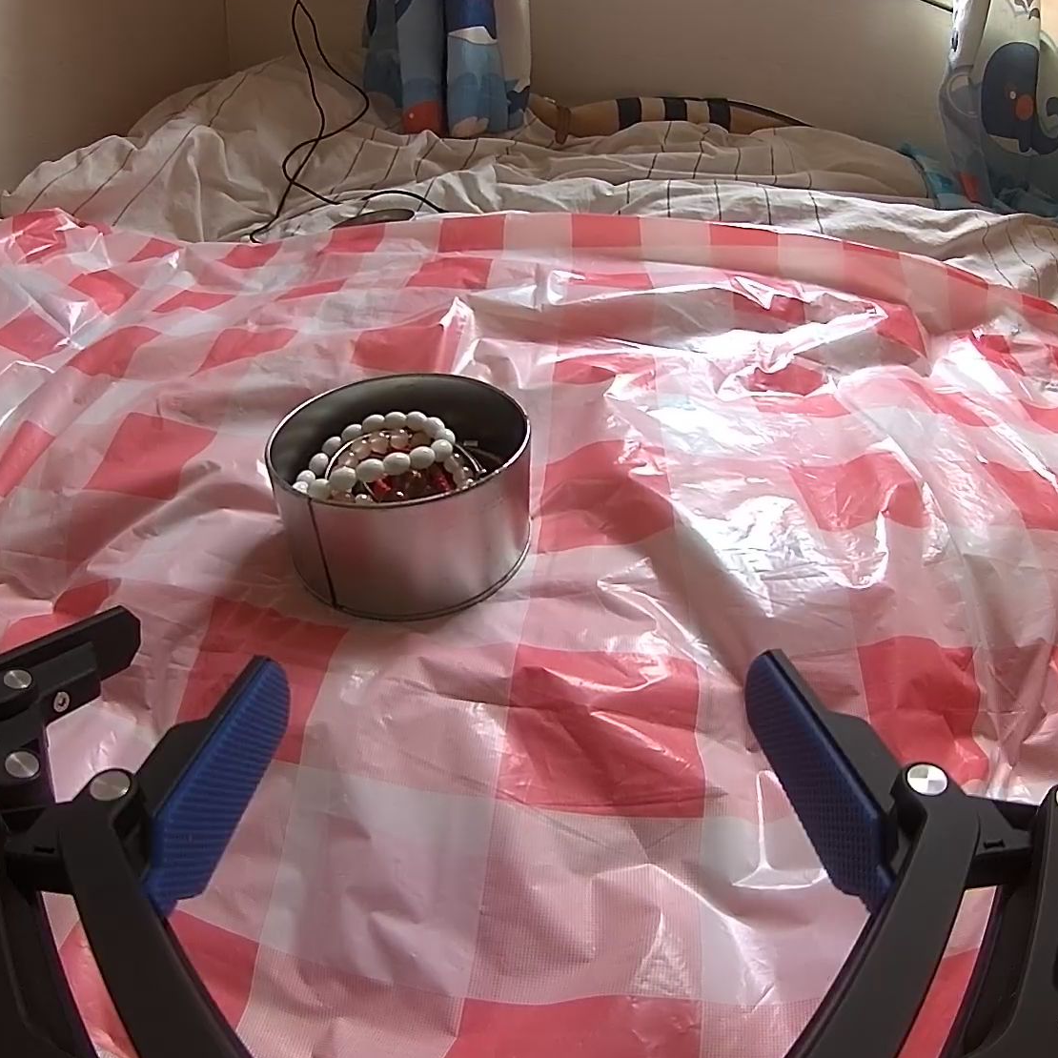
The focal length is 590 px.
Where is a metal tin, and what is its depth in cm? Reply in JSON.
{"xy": [432, 557], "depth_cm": 19.1}
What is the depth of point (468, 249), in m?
0.46
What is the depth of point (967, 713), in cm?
14.7
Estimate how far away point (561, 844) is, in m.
0.13
